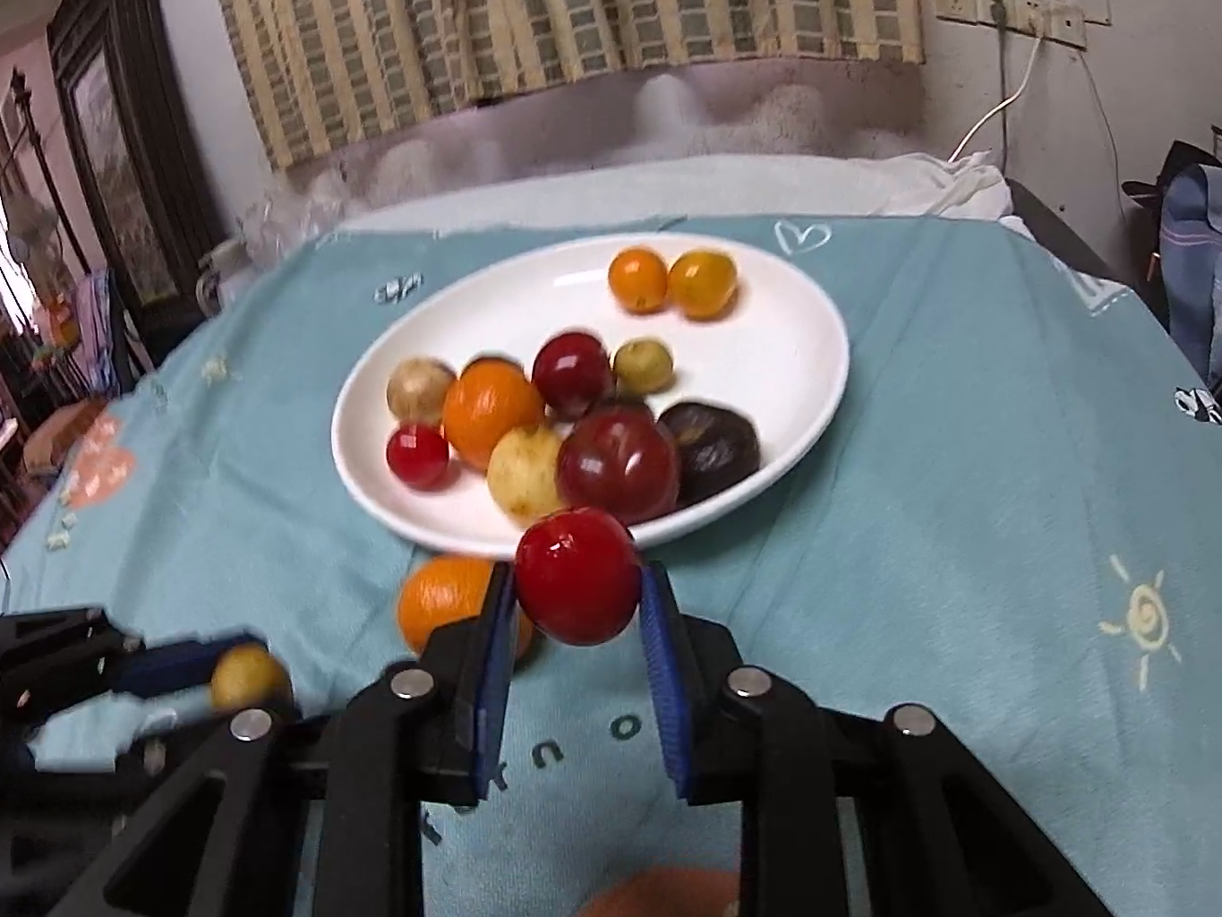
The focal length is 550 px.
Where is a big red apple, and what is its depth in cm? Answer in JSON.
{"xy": [616, 467], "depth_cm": 16.9}
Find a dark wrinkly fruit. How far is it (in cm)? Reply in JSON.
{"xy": [710, 448], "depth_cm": 19.5}
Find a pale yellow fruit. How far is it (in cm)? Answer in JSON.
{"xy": [525, 470], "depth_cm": 19.7}
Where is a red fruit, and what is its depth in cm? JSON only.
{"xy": [577, 587], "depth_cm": 11.3}
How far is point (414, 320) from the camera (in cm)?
33.0
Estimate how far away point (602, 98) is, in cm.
93.6
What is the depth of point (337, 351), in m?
0.395
